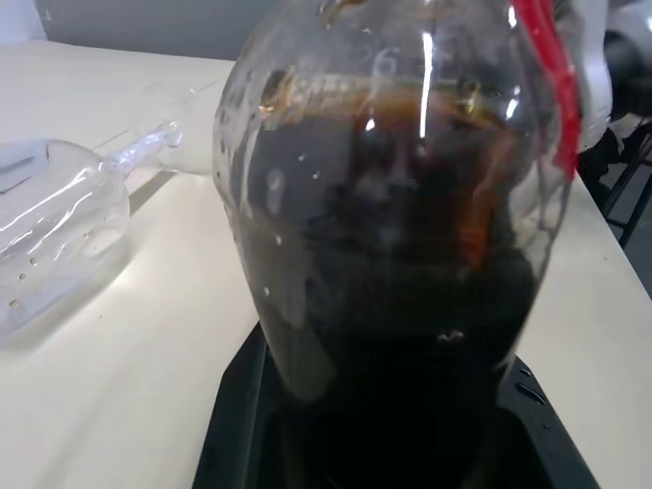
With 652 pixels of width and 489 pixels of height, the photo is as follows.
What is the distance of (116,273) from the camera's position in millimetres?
209

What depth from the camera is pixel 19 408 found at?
0.148 meters

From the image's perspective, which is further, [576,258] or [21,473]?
[576,258]

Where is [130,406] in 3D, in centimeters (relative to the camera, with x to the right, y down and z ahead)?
(-7.3, 6.1, 15.0)

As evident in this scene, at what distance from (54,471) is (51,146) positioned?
0.129 metres

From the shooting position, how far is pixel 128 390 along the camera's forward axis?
155 millimetres

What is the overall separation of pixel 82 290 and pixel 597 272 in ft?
0.895

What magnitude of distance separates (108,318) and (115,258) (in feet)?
0.147

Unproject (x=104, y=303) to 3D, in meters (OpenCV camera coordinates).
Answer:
(-0.106, 0.028, 0.192)

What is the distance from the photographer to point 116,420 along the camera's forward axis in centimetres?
14.6

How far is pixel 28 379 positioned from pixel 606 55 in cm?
30.2

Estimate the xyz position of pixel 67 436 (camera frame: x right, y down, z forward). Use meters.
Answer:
(-0.091, 0.068, 0.140)

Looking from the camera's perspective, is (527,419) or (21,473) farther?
(21,473)

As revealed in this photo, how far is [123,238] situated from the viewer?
0.755 feet

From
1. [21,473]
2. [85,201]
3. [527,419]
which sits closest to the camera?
[527,419]

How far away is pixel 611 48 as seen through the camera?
20.3 cm

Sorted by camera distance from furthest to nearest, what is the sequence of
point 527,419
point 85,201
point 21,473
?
point 85,201 → point 21,473 → point 527,419

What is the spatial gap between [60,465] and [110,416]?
0.065 ft

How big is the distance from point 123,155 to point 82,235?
6.7 cm

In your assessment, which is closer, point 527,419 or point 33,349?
point 527,419

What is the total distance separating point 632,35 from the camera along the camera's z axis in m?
0.200

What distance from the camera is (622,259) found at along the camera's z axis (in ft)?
0.760

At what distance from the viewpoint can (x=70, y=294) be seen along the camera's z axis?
191 millimetres
